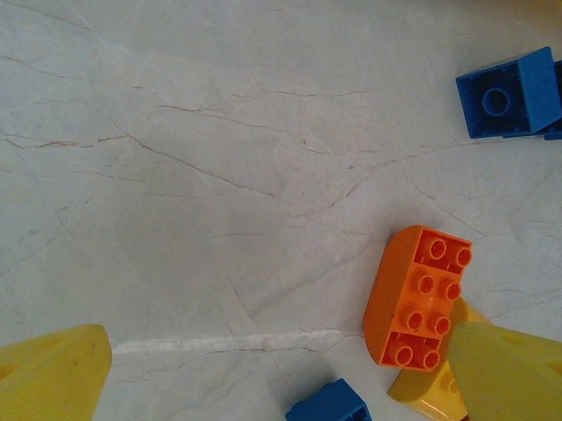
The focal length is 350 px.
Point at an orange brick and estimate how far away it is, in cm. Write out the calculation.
Pixel: (407, 322)
Endpoints: (393, 366), (435, 230)
Size in pixels = sqrt((435 - 393)**2 + (366 - 230)**2) = 142 px
Actual size ~ 6.2 cm
Distance from the camera = focal length * actual size / size in pixels = 350 * 6.2 / 142 = 15.3 cm
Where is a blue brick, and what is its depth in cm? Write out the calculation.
Pixel: (510, 100)
Endpoints: (502, 62), (520, 135)
Size in pixels = sqrt((520 - 502)**2 + (135 - 62)**2) = 75 px
Actual size ~ 3.3 cm
Distance from the camera = focal length * actual size / size in pixels = 350 * 3.3 / 75 = 15.4 cm
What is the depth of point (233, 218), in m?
0.138
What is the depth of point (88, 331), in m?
0.085
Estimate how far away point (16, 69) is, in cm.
10.9
